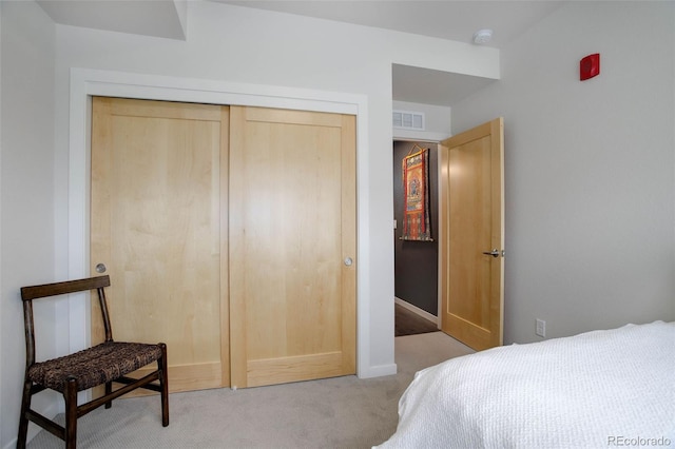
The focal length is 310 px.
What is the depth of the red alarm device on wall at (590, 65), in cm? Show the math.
Edges: (589, 54), (589, 79)
True size ≈ 15.2 cm
Apparent size = 79 - 54 = 25 px
Depth = focal length · true size / apparent size = 310 · 15.2 / 25 = 188.5 cm
